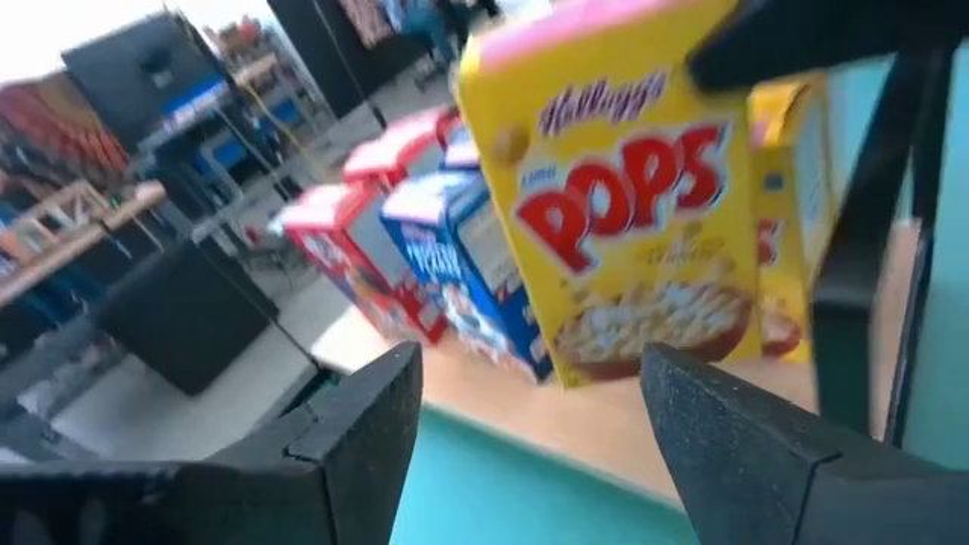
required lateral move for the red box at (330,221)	Left
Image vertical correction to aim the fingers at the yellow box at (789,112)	Up
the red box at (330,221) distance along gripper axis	19.8 cm
